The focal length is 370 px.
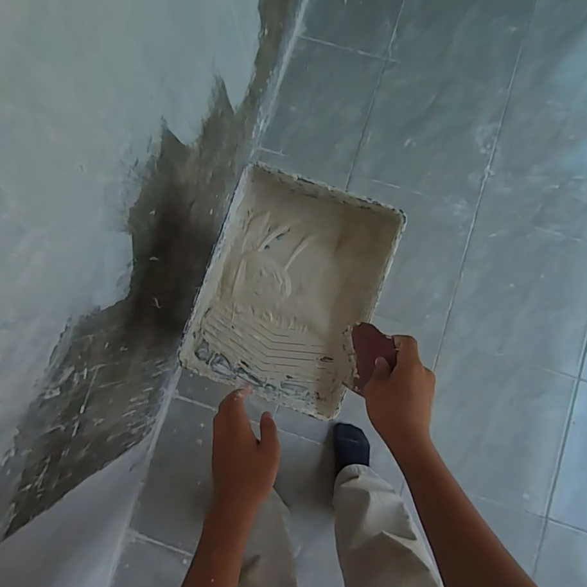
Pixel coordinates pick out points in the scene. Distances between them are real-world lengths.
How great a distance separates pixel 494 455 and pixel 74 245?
112.0cm

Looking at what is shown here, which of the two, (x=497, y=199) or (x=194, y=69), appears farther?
(x=497, y=199)

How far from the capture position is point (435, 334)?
106.3cm

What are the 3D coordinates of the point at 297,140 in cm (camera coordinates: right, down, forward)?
(1.3, -47.0, 112.3)

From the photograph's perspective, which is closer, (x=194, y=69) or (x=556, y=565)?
(x=194, y=69)

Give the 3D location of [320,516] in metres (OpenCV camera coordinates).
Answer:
(0.077, 0.628, 1.031)

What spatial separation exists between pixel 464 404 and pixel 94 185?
1.04 metres

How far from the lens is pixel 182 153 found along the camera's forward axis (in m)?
0.69

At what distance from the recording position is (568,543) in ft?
3.21

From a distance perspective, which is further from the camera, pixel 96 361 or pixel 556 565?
pixel 556 565

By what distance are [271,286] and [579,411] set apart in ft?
3.24

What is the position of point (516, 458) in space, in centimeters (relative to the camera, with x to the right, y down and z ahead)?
(61.6, 45.6, 101.3)

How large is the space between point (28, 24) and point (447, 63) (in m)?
1.15

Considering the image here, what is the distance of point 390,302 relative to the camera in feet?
3.52

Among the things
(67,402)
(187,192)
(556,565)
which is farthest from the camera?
(556,565)

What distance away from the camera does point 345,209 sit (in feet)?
2.16

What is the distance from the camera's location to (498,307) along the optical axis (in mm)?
1049

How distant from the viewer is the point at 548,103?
111.2 cm

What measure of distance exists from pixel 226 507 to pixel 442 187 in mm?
1036

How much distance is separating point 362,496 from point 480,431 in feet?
1.33

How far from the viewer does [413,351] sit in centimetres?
40.4

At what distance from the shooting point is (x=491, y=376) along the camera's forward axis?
3.403ft

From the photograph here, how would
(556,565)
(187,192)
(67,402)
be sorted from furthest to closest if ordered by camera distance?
(556,565)
(187,192)
(67,402)
